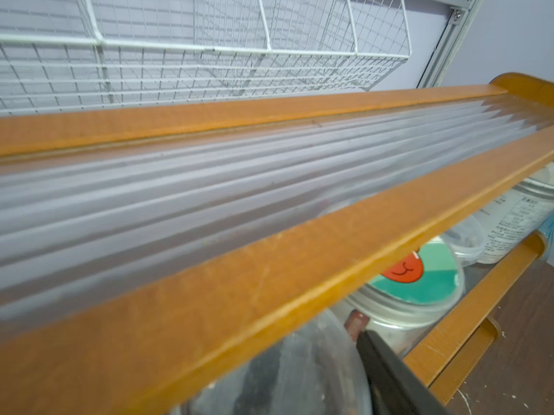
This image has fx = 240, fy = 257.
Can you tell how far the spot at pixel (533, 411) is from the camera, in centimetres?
around 32.8 cm
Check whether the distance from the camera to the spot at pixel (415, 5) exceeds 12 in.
yes
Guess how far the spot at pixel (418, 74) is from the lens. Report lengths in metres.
around 0.658 m
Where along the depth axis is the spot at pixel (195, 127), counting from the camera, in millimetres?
around 105 mm
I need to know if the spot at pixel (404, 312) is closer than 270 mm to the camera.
yes
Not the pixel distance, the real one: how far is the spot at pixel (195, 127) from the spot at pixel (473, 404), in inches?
around 17.4 in
